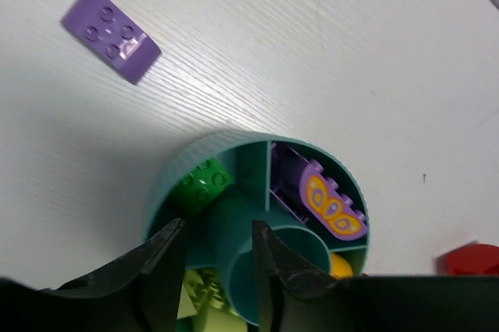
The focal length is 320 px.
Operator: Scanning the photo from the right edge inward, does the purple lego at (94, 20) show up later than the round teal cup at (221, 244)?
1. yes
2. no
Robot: 1.
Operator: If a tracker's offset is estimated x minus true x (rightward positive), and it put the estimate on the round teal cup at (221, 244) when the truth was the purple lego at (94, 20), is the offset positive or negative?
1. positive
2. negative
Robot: 1.
